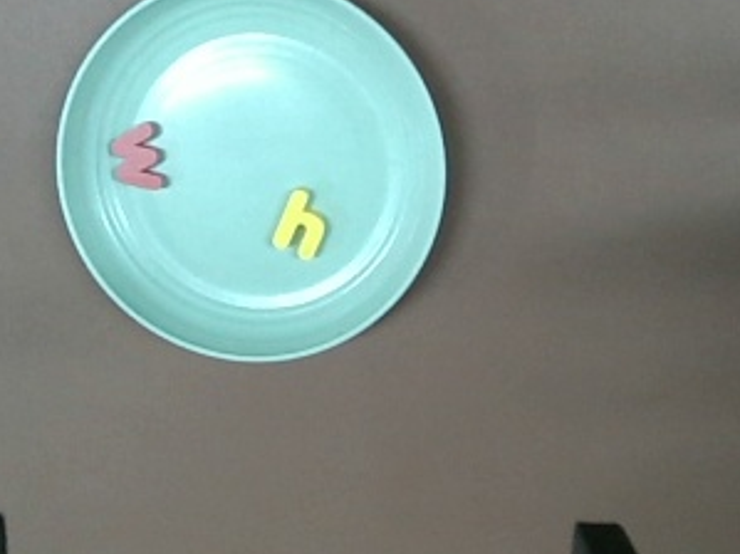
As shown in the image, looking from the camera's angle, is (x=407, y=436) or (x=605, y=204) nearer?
(x=605, y=204)

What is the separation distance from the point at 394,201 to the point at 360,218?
0.83 inches

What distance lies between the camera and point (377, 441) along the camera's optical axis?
544 millimetres

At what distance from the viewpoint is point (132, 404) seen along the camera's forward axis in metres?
0.550

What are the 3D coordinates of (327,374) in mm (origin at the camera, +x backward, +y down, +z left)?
(-536, 53, 24)

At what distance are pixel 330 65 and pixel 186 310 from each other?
0.152 meters

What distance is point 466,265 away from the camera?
51.3 centimetres

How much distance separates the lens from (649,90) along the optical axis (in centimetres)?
48.2

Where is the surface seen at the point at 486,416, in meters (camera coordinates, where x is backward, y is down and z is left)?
(-0.535, 0.076, -0.063)

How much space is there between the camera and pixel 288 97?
491 mm

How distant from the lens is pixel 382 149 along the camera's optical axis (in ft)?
1.617

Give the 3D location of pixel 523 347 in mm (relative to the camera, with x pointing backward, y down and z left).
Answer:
(-523, 37, -82)

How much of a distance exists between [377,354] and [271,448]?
0.274 ft

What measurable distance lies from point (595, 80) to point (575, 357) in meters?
0.148

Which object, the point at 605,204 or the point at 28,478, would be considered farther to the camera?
the point at 28,478

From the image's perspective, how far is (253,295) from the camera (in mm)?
518

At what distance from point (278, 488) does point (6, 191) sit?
22.6 centimetres

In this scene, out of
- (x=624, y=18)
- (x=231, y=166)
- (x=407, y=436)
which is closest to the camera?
(x=624, y=18)

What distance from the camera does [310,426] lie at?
545 millimetres

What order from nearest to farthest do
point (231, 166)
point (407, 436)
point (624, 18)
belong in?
point (624, 18), point (231, 166), point (407, 436)

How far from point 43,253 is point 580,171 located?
0.968ft

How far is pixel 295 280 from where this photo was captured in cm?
51.4

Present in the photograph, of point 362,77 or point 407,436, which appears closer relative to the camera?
point 362,77
